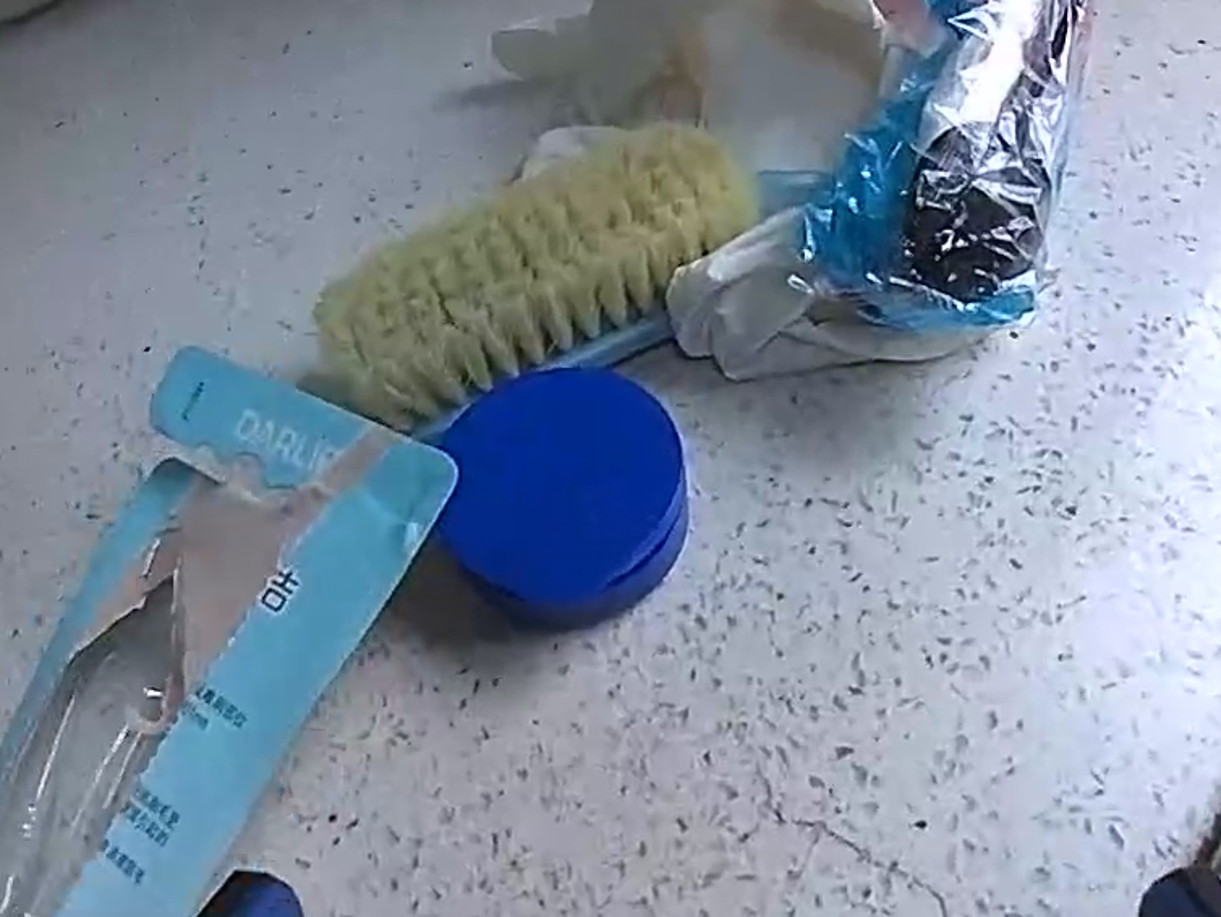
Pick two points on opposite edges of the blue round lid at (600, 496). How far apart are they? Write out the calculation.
Real size ≈ 4.3 cm
Edge pixels: (448, 502), (689, 494)
Size in pixels = √((689 - 448)² + (502 - 494)²) = 241 px
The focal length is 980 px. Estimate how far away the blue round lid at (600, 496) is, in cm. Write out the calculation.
Distance from the camera = focal length × real size / size in pixels = 980 × 4.3 / 241 = 17.5 cm
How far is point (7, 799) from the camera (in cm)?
17.1
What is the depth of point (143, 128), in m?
0.255
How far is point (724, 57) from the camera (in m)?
0.209
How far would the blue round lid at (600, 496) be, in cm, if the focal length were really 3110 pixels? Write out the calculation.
Distance from the camera = focal length × real size / size in pixels = 3110 × 4.3 / 241 = 55.5 cm
